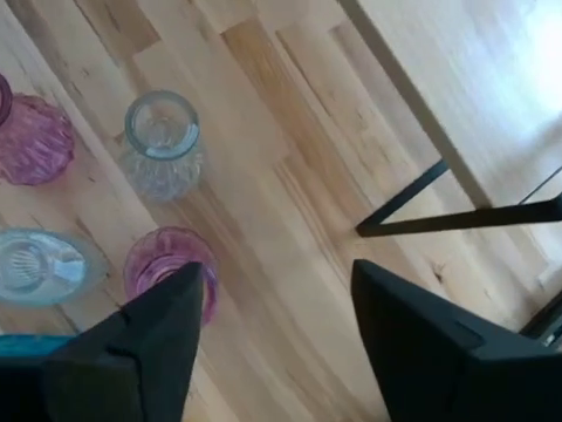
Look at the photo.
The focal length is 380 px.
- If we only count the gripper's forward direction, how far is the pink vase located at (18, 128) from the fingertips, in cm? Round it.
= 12
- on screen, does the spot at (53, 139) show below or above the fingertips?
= above
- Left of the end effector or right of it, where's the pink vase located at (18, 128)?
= left
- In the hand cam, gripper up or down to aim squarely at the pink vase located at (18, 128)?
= up
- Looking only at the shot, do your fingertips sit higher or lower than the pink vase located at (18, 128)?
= lower
